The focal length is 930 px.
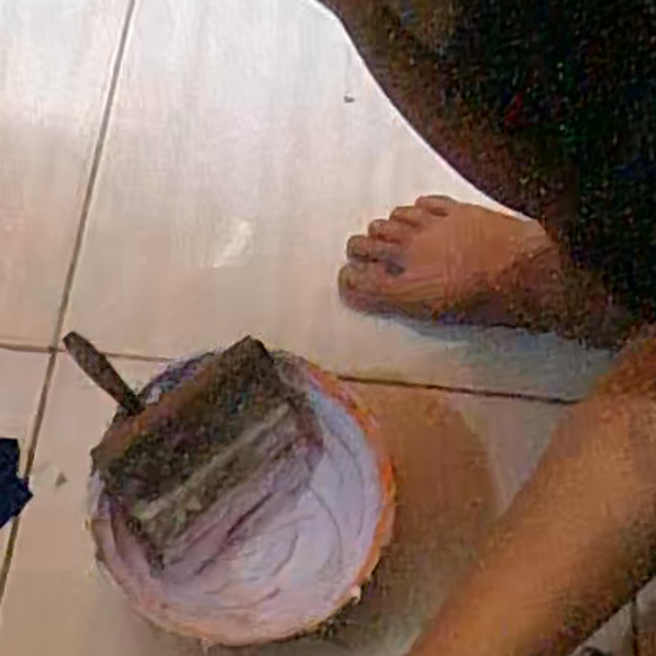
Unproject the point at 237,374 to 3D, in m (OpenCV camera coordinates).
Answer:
(-0.053, 0.028, 0.548)

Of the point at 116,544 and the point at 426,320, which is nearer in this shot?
the point at 116,544

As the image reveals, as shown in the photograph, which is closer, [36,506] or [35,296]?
[36,506]

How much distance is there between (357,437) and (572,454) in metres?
0.151

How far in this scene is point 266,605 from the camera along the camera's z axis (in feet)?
1.872

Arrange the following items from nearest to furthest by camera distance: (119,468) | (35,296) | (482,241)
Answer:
1. (119,468)
2. (482,241)
3. (35,296)

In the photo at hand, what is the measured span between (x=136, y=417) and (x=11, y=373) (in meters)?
0.166

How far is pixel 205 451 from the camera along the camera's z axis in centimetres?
54.3

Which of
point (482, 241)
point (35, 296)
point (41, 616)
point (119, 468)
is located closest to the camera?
point (119, 468)

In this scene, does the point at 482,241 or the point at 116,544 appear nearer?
the point at 116,544

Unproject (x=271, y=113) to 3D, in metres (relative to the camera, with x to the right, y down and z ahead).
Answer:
(-0.050, -0.190, 0.832)

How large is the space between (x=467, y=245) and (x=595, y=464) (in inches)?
10.76

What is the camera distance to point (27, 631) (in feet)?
1.867

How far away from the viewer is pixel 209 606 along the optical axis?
0.550 metres

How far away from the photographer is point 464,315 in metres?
0.686

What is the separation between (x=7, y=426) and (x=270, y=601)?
213 mm

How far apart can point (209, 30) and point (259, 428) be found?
0.375 m

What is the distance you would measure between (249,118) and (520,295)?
1.001 ft

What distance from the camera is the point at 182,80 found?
2.594ft

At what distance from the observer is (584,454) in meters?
0.433

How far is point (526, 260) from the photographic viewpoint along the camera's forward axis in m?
0.663

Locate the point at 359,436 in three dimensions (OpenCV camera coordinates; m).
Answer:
(0.019, 0.064, 0.552)

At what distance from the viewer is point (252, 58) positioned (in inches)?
31.21
